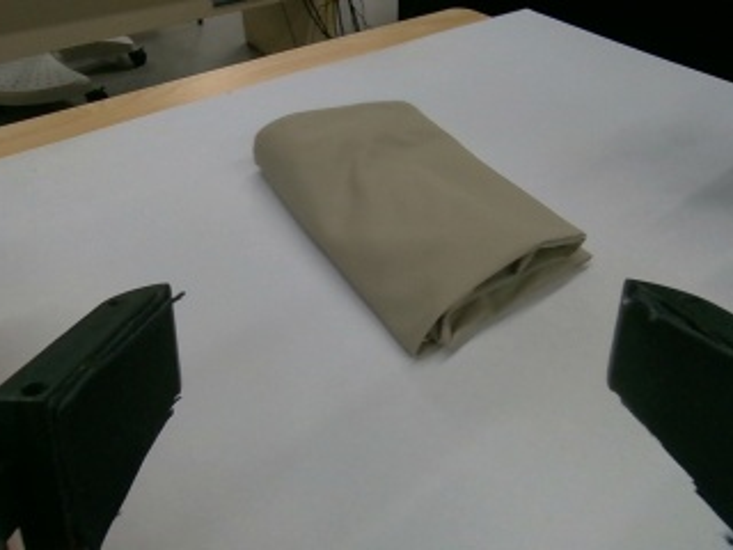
Looking at this photo, is pixel (198, 347) or pixel (147, 402) farther from where the picture was taken?
Answer: pixel (198, 347)
Estimate depth: pixel (356, 99). [centimeters] Just the number.
Answer: 42.9
From where this photo was taken, how far away is pixel (692, 370), in centimeters? Just the number.
Answer: 7.6
Which is closest to the camera between pixel (461, 370) and pixel (278, 193)?
Answer: pixel (461, 370)
